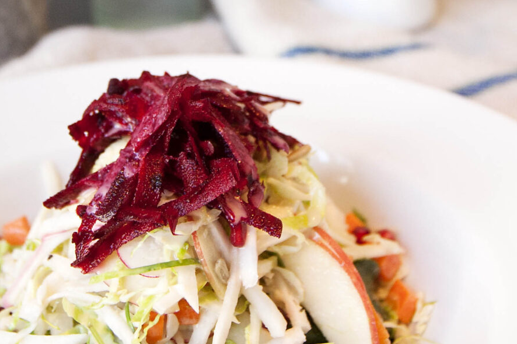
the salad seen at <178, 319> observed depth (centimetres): 26.5
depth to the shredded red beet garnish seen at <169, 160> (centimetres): 26.1
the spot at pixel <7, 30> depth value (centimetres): 44.6
